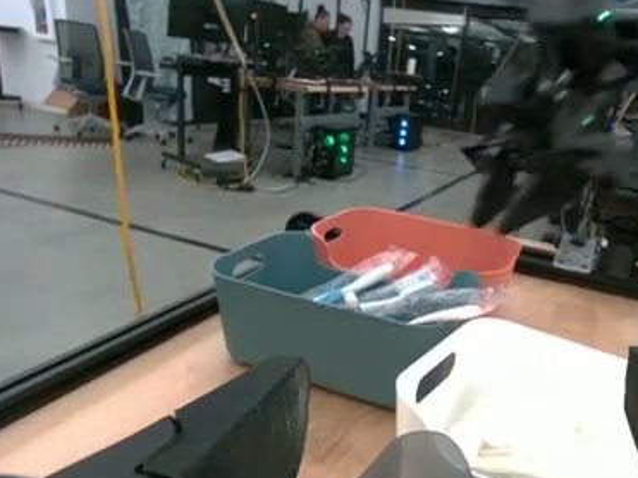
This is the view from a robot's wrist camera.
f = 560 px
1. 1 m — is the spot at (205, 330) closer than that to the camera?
yes
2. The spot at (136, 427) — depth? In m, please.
0.379 m
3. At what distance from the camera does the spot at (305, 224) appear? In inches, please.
30.2 in
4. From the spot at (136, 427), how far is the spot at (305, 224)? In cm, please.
42.6 cm
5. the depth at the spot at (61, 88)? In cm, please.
565.5 cm
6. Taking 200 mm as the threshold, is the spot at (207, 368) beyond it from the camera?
yes
